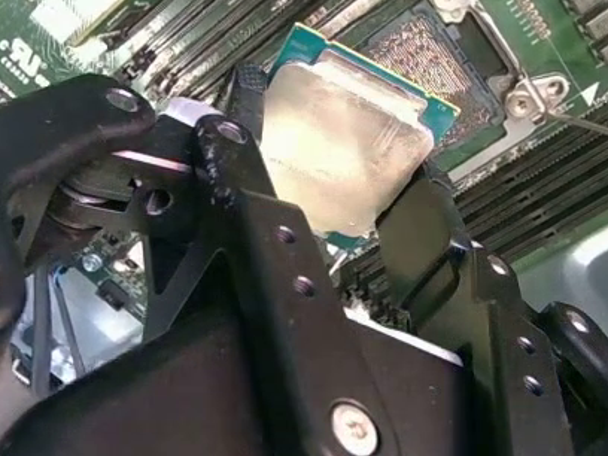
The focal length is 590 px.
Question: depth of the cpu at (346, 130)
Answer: 138 mm

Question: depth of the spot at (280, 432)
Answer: 64 mm

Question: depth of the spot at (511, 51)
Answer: 183 mm

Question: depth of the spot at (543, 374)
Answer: 92 mm

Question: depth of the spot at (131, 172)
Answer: 100 mm

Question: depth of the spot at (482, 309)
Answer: 102 mm

